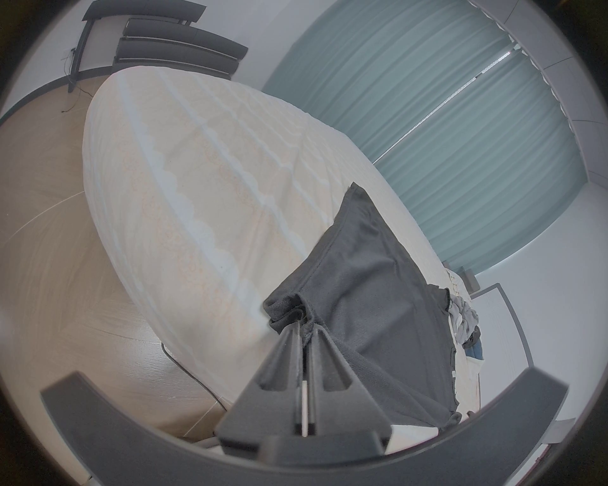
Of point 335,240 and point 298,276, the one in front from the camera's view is point 298,276.
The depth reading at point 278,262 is 5.4 inches.
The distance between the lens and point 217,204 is 4.9 inches.
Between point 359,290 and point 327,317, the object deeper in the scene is point 359,290.
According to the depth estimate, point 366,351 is 5.3 inches from the camera.
